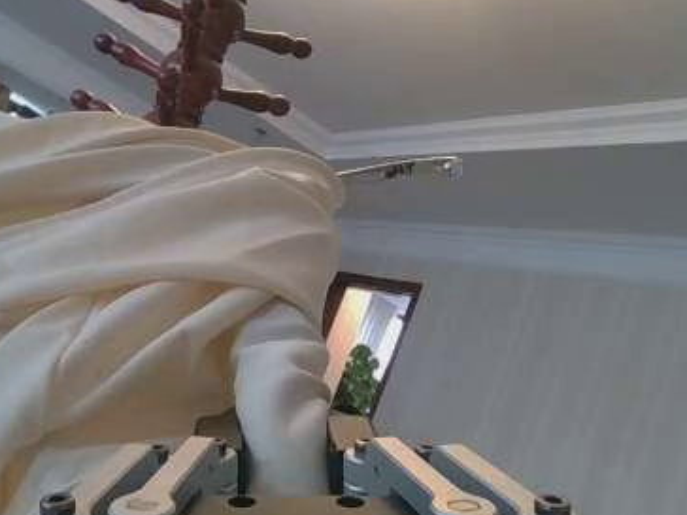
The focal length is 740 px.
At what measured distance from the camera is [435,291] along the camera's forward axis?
4.68 m

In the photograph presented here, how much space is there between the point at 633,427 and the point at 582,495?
385 mm

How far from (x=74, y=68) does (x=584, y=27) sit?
2880 mm

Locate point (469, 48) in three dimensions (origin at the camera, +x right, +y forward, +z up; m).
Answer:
(0.472, 2.914, 0.804)

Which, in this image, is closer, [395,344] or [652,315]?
[652,315]

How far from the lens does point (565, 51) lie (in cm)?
273.1

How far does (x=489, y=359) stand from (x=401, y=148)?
129.5cm

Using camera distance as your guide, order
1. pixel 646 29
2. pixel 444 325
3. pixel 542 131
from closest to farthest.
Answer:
pixel 646 29 → pixel 542 131 → pixel 444 325

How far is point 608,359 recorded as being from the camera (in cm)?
373.2

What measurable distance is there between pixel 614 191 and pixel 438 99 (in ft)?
2.81

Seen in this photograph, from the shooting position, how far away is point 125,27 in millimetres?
3428

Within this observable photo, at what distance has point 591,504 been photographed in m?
3.44

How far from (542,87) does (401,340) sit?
2106mm

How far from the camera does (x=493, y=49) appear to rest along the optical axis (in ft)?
9.39

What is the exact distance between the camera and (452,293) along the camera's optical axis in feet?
15.01

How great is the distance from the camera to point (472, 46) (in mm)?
2890

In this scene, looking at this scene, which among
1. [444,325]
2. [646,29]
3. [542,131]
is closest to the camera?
[646,29]

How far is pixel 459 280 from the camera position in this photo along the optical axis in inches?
180.42

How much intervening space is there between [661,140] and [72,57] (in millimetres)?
3088

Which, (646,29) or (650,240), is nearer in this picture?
(646,29)

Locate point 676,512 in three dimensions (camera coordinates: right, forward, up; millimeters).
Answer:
(1366, 3244, -1058)

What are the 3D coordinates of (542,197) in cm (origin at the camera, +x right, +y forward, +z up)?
(94.3, 370.3, 29.1)
